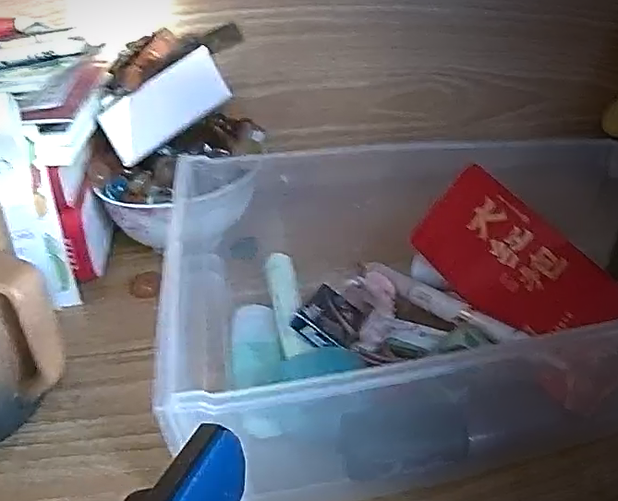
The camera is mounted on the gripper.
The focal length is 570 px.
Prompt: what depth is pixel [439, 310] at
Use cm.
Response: 26.2 cm.

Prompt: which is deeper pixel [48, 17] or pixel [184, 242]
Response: Pixel [48, 17].

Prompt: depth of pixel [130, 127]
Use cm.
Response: 30.1 cm.

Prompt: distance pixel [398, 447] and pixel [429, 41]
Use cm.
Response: 29.5 cm.

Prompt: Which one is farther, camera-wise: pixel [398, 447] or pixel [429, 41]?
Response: Pixel [429, 41].

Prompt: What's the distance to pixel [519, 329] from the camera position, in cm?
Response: 23.4 cm.

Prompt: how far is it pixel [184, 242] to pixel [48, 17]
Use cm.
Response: 21.7 cm.

